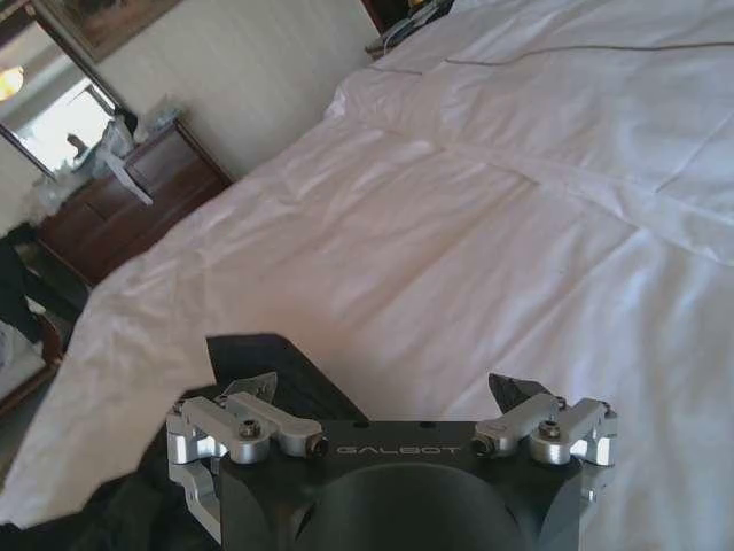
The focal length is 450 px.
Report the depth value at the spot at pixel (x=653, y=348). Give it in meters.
0.329 meters
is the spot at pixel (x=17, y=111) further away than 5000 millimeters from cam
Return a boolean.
false
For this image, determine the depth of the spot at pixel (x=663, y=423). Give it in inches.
11.5 inches
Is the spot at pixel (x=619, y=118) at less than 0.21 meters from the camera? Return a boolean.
false
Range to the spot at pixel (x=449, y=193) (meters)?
0.660 meters
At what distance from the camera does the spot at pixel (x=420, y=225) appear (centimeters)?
63.8 centimeters
